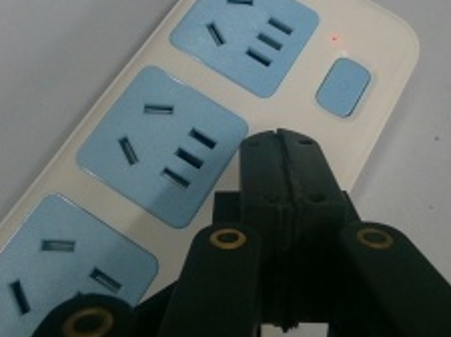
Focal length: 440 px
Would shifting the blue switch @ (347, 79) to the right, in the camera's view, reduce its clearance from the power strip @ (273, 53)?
No.
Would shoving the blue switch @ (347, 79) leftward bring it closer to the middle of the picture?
Yes.
